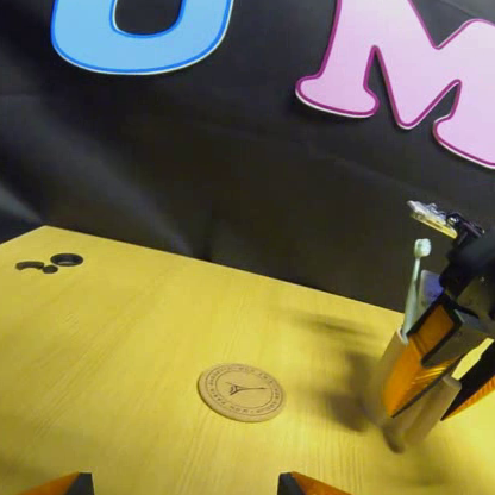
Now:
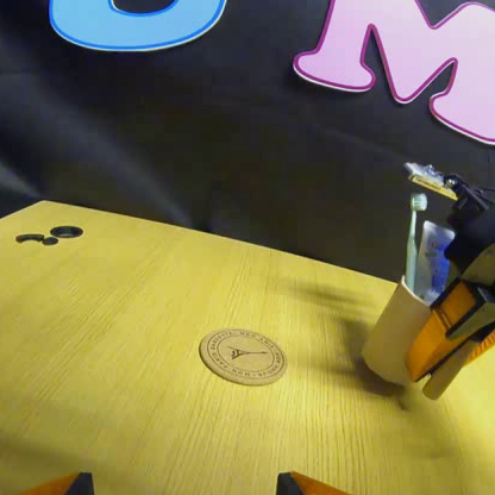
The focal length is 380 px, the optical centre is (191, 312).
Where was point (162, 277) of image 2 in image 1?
[163, 306]
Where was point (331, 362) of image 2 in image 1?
[333, 393]
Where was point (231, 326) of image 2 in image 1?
[230, 360]
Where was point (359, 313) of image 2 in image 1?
[364, 345]
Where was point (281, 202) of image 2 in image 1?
[282, 230]
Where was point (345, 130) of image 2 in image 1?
[348, 157]
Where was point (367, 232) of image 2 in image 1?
[370, 263]
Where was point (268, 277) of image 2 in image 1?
[270, 308]
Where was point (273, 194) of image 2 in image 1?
[274, 222]
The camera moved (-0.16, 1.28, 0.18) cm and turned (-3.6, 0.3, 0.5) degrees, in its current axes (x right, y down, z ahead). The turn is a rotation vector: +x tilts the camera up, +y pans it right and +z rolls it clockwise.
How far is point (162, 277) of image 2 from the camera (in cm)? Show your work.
Match in image 1: (163, 306)
Lens distortion: small
Corrected for the turn = (163, 306) rotated by (3.6, -0.3, -0.5) degrees = (161, 282)
Parallax in y = 282 - 277 = 5 px, too small to triangulate
Depth ~ 50.4 cm
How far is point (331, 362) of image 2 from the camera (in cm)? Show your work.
Match in image 1: (333, 393)
Lens distortion: too large to triangulate
Depth ~ 39.4 cm
